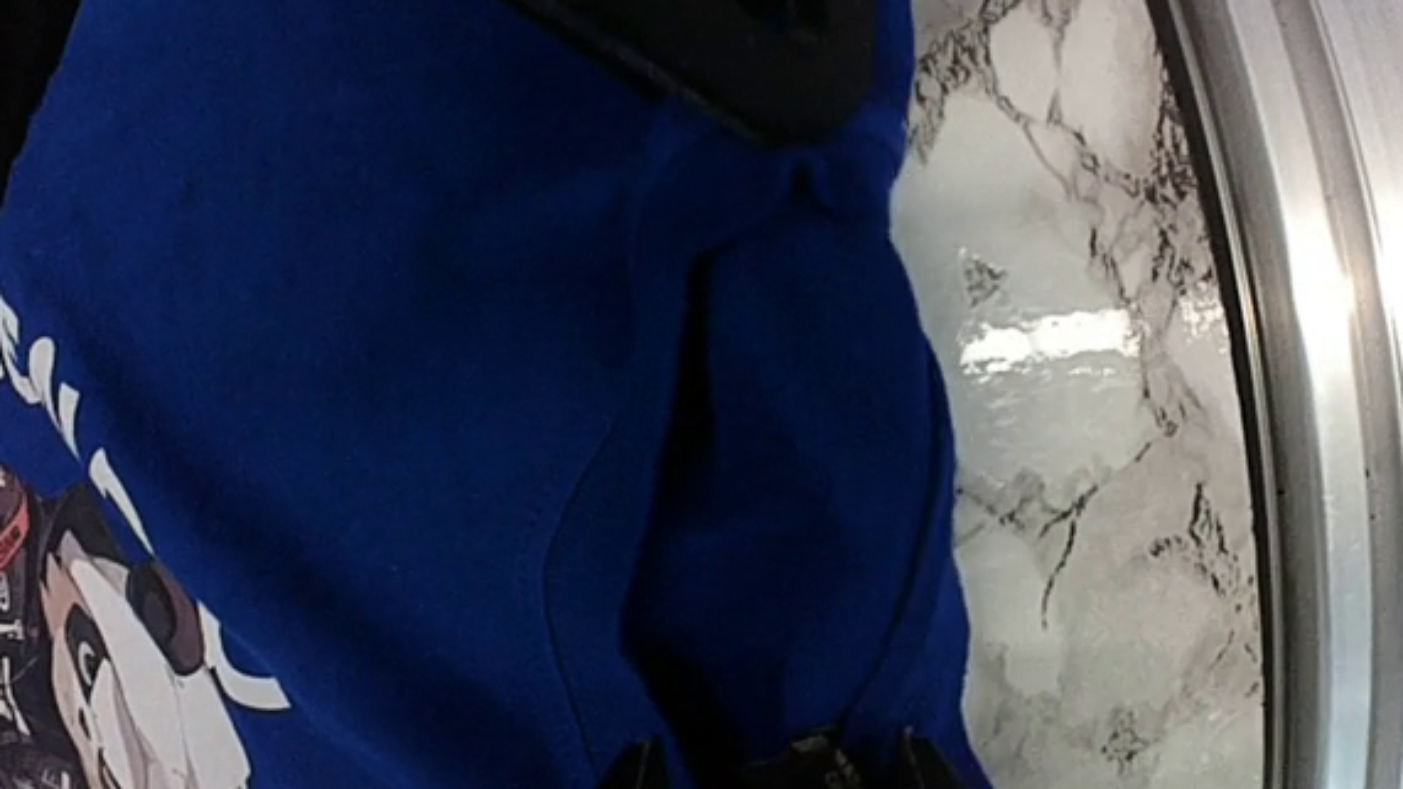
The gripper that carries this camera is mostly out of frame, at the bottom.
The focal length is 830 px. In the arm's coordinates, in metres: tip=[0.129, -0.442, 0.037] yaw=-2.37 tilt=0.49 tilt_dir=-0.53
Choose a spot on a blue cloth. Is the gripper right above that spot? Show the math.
Blue cloth: at (497, 382)
Going straight down, the gripper lands at: (795, 732)
Gap right in the image ≈ -0.046 m
Gap up in the image ≈ 0.050 m
Image right, in the arm's axes = (cos(yaw), sin(yaw)) = (cos(-2.37), sin(-2.37)) = (-0.717, -0.697)
Image up, in the arm's axes = (-sin(yaw), cos(yaw)) = (0.697, -0.717)
Move = gap right * image right + gap up * image up = -0.046 * (-0.717, -0.697) + 0.050 * (0.697, -0.717) = (0.068, -0.004) m
Goal = tip + move = (0.129, -0.442) + (0.068, -0.004) = (0.197, -0.446) m
Distance to move = sqrt(0.068^2 + (-0.004)^2) = 0.068 m
Lined up (within 0.02 m)? 0.068 >= 0.02, so no
